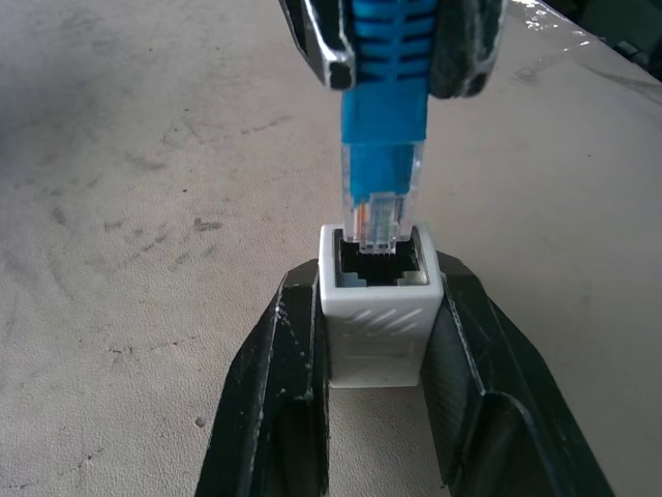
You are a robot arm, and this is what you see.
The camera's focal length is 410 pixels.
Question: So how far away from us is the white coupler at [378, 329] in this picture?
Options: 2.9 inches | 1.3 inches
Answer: 2.9 inches

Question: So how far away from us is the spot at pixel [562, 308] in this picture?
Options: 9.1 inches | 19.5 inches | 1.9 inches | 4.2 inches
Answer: 4.2 inches

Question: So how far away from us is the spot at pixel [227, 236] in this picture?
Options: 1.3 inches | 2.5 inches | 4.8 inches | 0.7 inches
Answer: 4.8 inches

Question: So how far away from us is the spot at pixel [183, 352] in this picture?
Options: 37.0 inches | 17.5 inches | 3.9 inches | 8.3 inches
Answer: 3.9 inches

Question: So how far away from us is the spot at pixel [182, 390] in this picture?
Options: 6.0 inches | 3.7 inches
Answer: 3.7 inches

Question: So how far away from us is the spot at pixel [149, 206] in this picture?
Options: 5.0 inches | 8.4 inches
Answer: 5.0 inches

